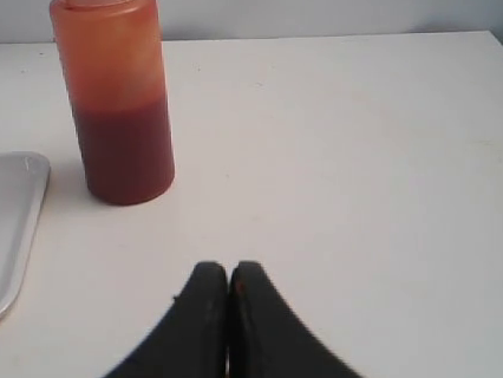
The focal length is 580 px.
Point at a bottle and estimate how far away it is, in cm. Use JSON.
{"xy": [105, 20], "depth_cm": 38.4}
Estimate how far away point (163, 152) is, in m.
0.465
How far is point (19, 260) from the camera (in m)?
0.407
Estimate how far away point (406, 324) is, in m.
0.352
